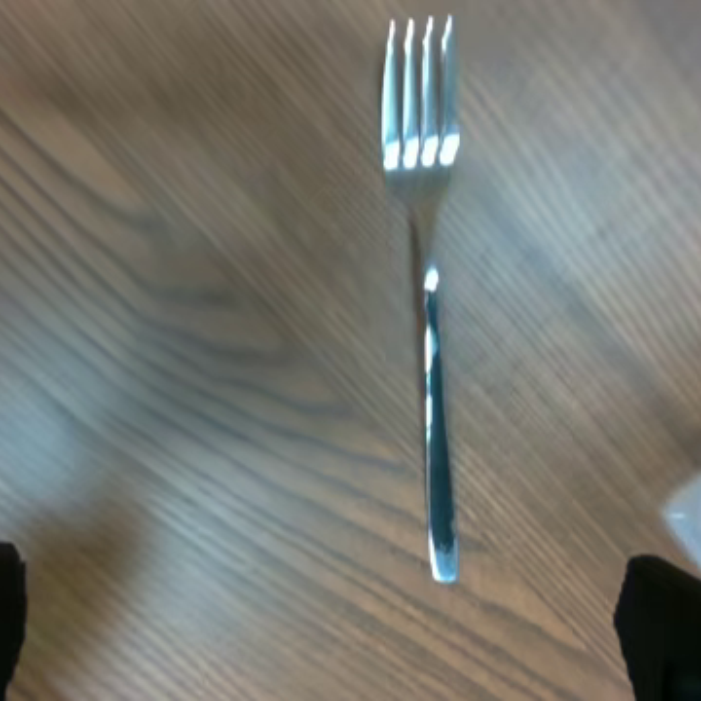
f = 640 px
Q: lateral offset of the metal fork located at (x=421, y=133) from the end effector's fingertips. right by 3 cm
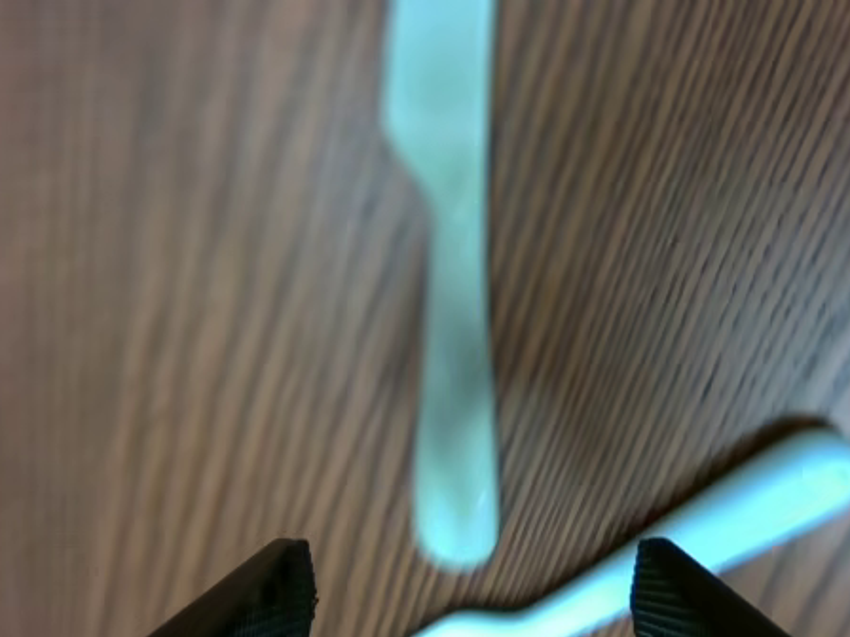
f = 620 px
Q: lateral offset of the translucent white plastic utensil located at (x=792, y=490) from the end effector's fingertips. right by 8 cm
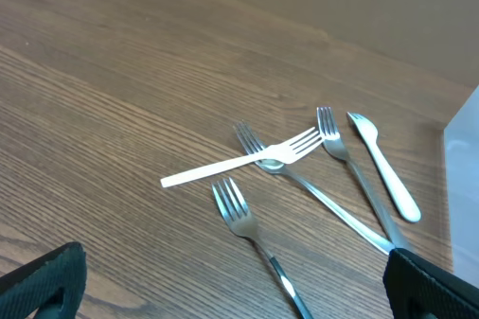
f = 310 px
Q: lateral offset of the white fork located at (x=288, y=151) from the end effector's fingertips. right by 5 cm
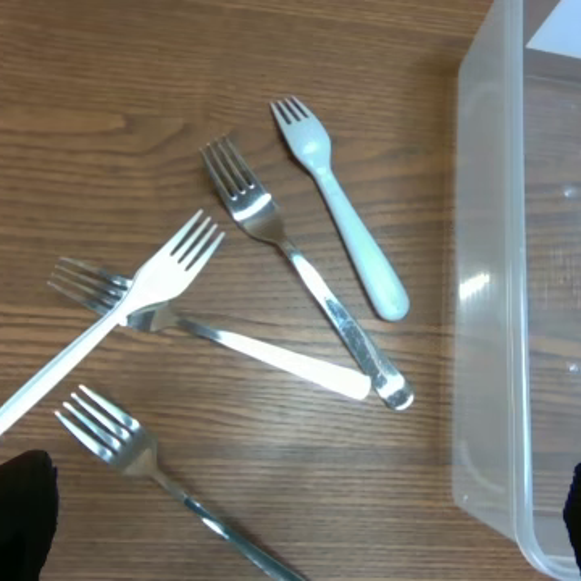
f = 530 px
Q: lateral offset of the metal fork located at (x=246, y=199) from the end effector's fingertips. left by 4 cm
